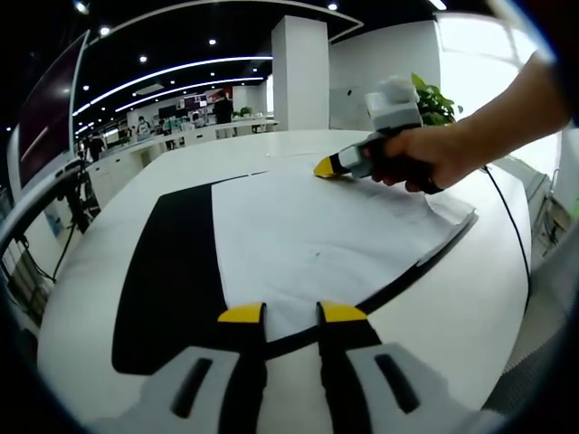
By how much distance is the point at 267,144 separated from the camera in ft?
2.164

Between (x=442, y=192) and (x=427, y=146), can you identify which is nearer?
(x=427, y=146)

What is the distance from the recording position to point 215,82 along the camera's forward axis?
493.0 cm

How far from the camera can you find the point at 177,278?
0.462ft

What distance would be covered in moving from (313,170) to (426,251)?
24.3 centimetres

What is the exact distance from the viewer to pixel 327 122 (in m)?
2.822

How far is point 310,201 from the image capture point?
243 mm

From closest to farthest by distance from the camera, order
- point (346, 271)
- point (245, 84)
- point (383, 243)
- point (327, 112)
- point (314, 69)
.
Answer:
point (346, 271) < point (383, 243) < point (314, 69) < point (327, 112) < point (245, 84)

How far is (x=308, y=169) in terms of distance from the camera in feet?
1.133

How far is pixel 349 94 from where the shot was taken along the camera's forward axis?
2737mm

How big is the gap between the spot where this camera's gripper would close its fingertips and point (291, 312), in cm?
0.7

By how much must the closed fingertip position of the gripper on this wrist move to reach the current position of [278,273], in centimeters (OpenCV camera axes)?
(-1.4, -1.3, 3.1)

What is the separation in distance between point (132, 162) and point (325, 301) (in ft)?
8.730

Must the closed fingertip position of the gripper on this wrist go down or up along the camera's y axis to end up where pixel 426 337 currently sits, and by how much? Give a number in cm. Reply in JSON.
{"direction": "down", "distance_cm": 2.6}

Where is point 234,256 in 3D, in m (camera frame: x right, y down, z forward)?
(-0.052, 0.036, 0.165)

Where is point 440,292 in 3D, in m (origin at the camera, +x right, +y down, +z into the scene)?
(0.127, 0.065, 0.116)

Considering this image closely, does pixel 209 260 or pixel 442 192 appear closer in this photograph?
pixel 209 260

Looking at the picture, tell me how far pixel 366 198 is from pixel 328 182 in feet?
0.237

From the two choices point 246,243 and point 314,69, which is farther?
point 314,69

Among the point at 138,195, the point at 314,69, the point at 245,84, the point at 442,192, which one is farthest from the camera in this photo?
the point at 245,84

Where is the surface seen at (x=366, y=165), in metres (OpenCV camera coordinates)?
(0.100, -0.068, 0.234)

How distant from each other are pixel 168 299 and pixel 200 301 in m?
0.031

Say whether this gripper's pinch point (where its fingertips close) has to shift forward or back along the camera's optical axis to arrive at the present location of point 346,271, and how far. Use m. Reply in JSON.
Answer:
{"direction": "forward", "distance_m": 0.027}

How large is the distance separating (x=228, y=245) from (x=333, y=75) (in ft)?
13.885

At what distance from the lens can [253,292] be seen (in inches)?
5.16

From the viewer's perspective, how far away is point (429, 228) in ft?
0.571

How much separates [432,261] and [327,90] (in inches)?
124.42
